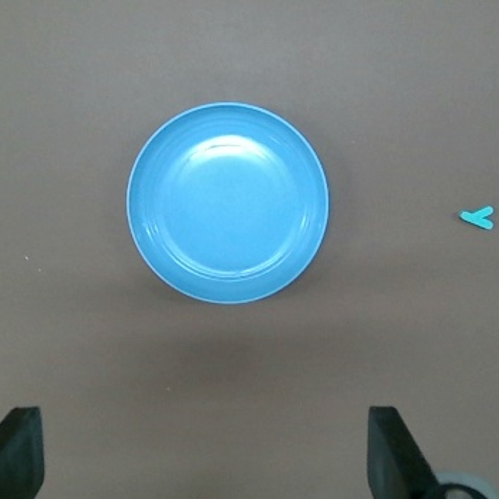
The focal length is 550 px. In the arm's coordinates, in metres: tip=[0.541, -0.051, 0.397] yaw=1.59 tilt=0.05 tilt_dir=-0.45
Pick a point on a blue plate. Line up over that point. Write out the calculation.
Blue plate: at (226, 191)
Spot straight below the gripper: (241, 219)
Error right in the image ≈ -0.013 m
Error up in the image ≈ 0.028 m
Image right, in the arm's axes = (cos(yaw), sin(yaw)) = (cos(1.59), sin(1.59)) = (-0.019, 1.000)
Image up, in the arm's axes = (-sin(yaw), cos(yaw)) = (-1.000, -0.019)
Move = error right · image right + error up · image up = -0.013 · (-0.019, 1.000) + 0.028 · (-1.000, -0.019) = (-0.028, -0.014) m
Goal = tip + move = (0.541, -0.051) + (-0.028, -0.014) = (0.513, -0.065) m
Length of the move = √((-0.028)² + (-0.014)²) = 0.031 m
Lined up to begin with (within 0.02 m)? 0.031 ≥ 0.02, so no
